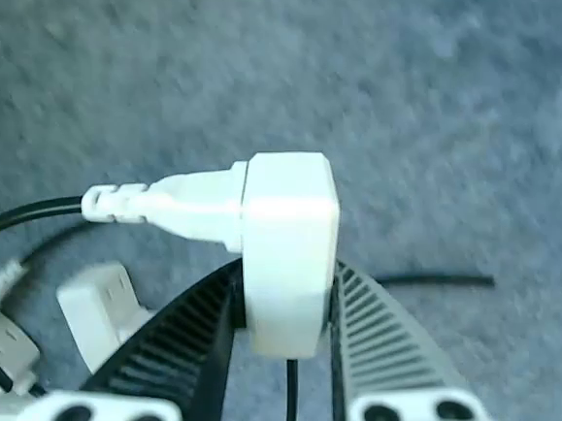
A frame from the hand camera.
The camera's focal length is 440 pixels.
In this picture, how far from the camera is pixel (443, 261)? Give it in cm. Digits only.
19.3
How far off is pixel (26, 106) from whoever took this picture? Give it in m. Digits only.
0.199
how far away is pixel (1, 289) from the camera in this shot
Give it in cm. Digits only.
21.2
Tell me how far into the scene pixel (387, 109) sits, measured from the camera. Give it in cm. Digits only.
17.7
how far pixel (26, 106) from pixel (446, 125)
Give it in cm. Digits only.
18.3
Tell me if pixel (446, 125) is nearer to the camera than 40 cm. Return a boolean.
True
